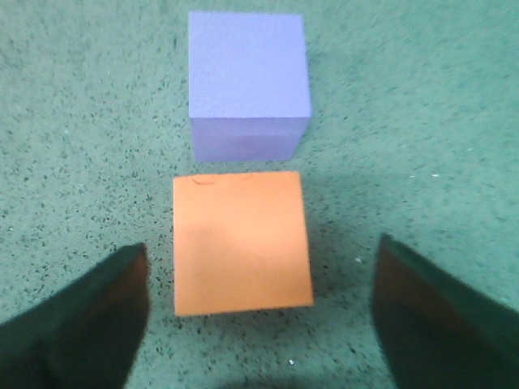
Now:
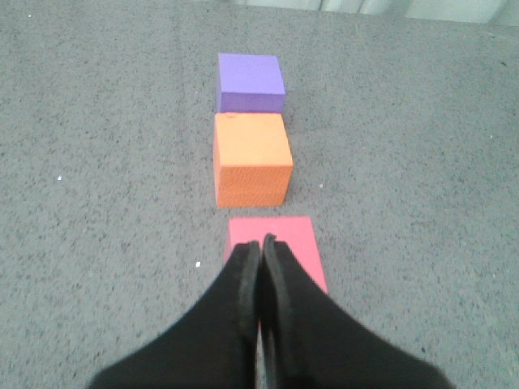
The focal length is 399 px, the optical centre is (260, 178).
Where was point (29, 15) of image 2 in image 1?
out of view
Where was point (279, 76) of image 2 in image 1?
[302, 72]
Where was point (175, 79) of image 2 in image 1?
[127, 34]
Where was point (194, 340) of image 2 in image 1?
on the gripper
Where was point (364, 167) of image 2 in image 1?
[437, 214]
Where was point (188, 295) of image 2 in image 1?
out of view
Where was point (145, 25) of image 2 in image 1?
out of view
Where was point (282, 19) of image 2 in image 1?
out of view
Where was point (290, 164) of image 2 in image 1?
[311, 298]
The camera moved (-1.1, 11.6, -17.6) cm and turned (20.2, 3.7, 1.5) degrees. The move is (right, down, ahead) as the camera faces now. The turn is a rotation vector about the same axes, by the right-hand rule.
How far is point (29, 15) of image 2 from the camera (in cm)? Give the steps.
In image 1: out of view, so can't triangulate
Depth by eye ≈ 48.4 cm
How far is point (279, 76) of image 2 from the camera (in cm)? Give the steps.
In image 1: (302, 72)
Lens distortion: small
With the camera's turn undone = (302, 72) rotated by (-20.2, -3.7, -1.5) degrees = (274, 215)
Disparity in y = 215 − 76 = 139 px
Pixels from centre = 215 − 178 = 37 px
Depth = (focal length × move down − pixels from centre × move ahead) ÷ disparity = (399 × 11.6 − 37 × (-17.6)) ÷ 139 = (4628.4 − (-651.2)) ÷ 139 = 5279.6 ÷ 139 = 38.0 cm
